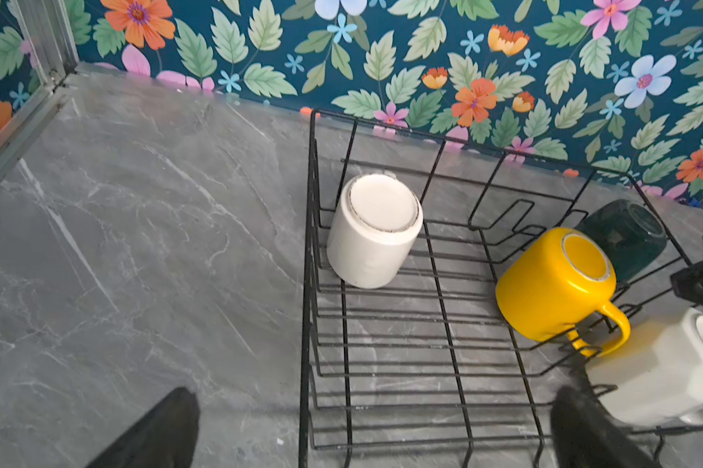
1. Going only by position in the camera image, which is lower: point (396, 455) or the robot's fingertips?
point (396, 455)
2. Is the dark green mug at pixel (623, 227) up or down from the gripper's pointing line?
down
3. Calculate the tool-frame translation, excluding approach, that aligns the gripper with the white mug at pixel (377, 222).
0.3 centimeters left and 8.7 centimeters down
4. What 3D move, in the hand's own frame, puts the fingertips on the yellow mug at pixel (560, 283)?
17.1 centimeters right, 14.4 centimeters down and 21.9 centimeters forward
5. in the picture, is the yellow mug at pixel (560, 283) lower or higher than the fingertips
higher
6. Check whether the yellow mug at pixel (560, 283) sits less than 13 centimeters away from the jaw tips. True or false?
false
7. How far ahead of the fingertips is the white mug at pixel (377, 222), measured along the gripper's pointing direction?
22.9 centimeters
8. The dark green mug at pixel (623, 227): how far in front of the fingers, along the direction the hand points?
28.4 centimeters
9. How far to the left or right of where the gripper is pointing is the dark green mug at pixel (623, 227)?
26.4 centimeters right
